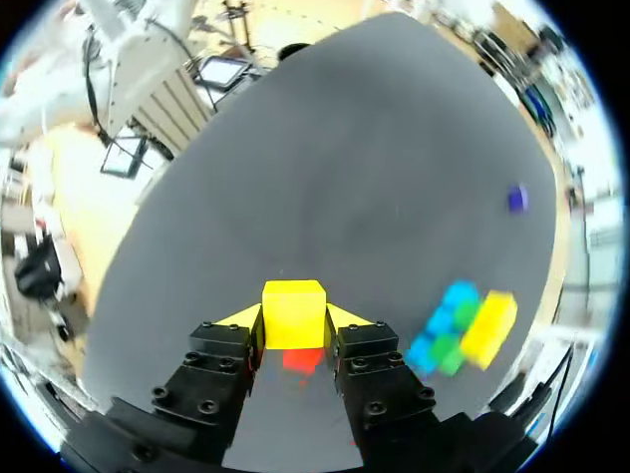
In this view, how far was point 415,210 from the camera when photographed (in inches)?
8.06

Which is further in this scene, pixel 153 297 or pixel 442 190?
pixel 442 190

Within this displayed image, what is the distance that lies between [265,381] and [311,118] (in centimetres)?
28.6

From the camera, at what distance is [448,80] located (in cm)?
23.3

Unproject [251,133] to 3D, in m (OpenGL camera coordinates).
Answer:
(-0.066, 0.109, -0.197)

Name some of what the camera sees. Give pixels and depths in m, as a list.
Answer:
- red cube (300, 359): 0.155 m

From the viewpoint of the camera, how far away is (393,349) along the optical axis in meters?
0.070

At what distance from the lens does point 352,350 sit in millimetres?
69

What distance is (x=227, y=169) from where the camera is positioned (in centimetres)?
19.2

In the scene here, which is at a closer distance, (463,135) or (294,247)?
(294,247)

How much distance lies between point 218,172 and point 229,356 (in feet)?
0.595

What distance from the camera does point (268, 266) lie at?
0.189 m

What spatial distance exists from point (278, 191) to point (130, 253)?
19.3cm

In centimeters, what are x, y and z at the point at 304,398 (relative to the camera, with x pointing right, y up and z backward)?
(-0.8, -17.7, -18.0)

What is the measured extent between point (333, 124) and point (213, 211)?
0.155 m

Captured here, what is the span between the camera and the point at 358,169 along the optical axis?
0.203 m

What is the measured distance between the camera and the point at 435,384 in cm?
19.2
